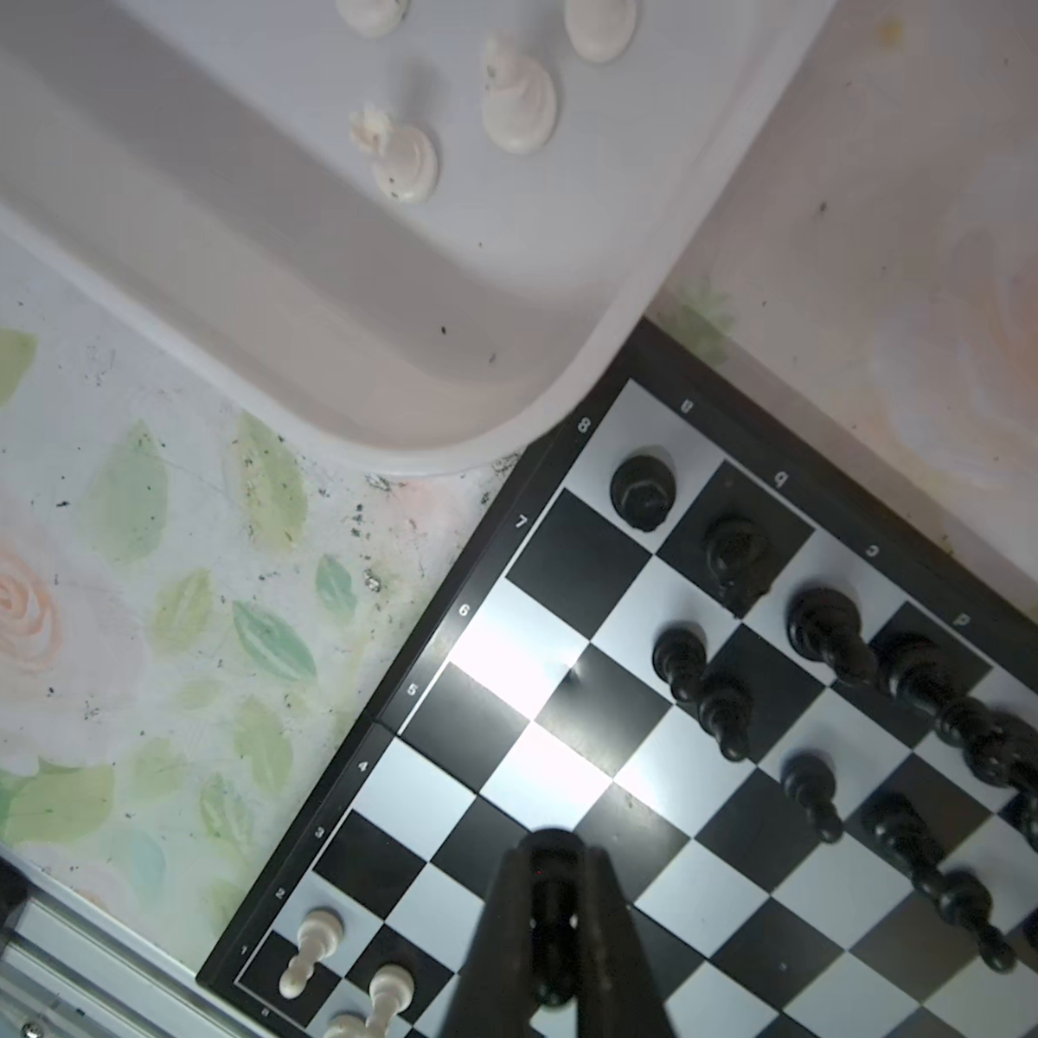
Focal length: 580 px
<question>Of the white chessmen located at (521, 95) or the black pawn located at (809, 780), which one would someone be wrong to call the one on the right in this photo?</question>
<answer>the white chessmen</answer>
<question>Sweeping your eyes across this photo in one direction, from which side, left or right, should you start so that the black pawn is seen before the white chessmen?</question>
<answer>right</answer>
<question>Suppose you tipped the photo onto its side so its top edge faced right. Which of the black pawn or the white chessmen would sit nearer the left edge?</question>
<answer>the black pawn</answer>
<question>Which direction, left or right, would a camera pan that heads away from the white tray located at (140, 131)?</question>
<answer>right</answer>
